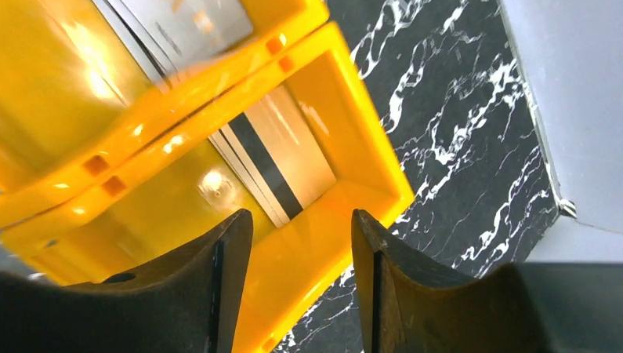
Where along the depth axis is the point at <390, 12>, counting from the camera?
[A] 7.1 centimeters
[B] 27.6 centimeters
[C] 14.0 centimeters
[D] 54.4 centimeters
B
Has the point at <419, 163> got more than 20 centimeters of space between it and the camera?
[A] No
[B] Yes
B
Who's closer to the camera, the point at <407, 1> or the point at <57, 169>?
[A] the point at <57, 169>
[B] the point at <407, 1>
A
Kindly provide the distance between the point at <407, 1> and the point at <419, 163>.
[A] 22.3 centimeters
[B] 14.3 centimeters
B
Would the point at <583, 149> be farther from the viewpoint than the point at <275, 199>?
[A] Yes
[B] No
A
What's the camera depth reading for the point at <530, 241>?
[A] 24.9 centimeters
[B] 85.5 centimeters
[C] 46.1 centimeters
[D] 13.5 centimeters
C
